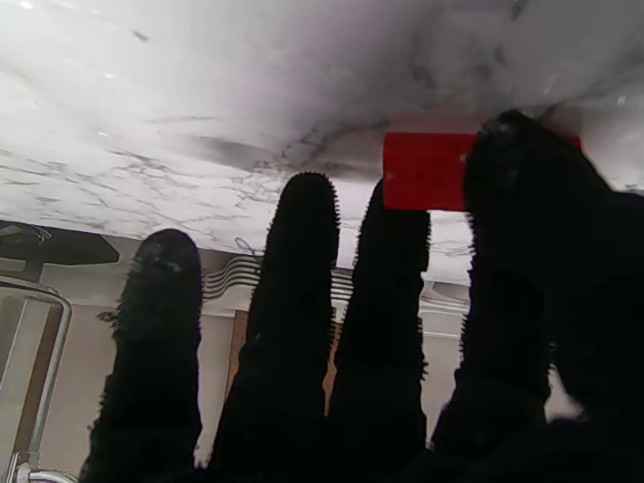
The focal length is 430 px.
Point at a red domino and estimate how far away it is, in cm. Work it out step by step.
Pixel: (423, 170)
Edges: (426, 210), (429, 133)
Span in the image = √((429 − 426)² + (210 − 133)²) = 77 px
Real span ≈ 1.8 cm
Distance from the camera = focal length × real span / span in the image = 430 × 1.8 / 77 = 10.1 cm
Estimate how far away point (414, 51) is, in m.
0.070
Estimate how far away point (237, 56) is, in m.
0.076
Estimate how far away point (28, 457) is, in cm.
36.8
